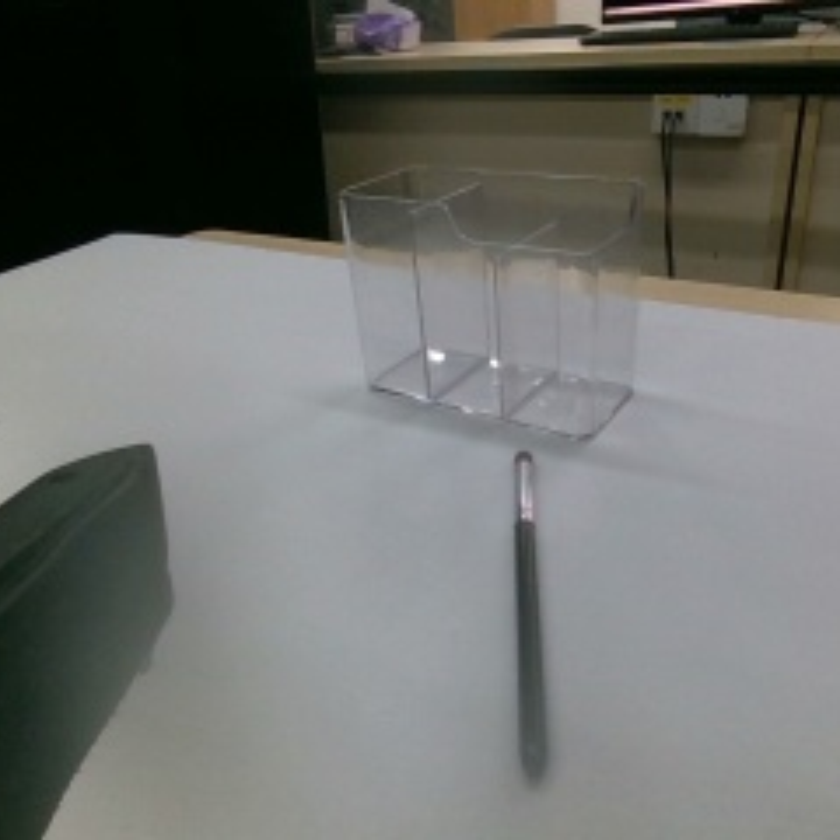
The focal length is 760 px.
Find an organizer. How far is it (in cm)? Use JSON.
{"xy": [491, 253], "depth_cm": 31.3}
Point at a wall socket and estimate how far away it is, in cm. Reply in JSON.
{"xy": [712, 117], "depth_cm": 140.4}
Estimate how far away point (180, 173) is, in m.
1.439
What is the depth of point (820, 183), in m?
1.391
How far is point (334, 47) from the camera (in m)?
1.914
